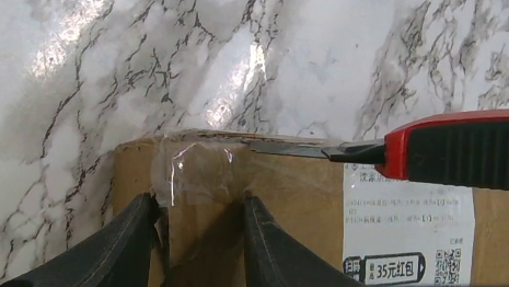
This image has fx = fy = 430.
With x growing to the right, is centre_x minus the white label at pixel [407, 231]'s x less than zero? yes
Turn this picture through a full turn: is the white label at pixel [407, 231] then on the right or left of it? right
Would the lens need a shorter focus distance for the red-and-black utility knife at pixel [490, 149] than for the white label at pixel [407, 231]? yes
